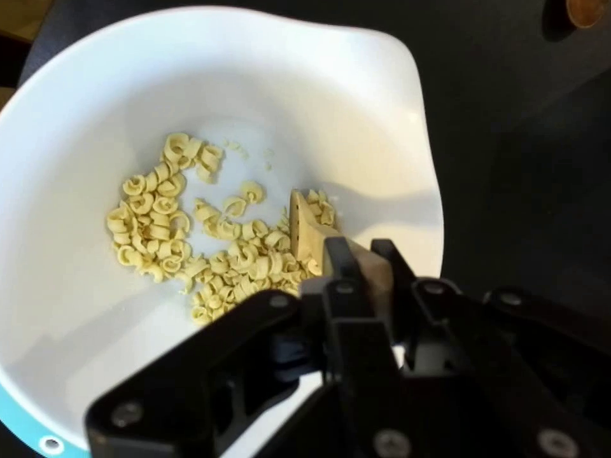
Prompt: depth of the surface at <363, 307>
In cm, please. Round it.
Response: I'd estimate 12 cm.

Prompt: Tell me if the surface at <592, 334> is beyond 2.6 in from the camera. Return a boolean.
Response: True

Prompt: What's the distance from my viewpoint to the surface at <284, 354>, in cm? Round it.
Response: That's 12 cm.

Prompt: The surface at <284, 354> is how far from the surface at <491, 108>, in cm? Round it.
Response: Straight line: 39 cm.

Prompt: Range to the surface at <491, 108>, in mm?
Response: The depth is 440 mm.

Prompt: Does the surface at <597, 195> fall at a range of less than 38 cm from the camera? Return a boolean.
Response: False

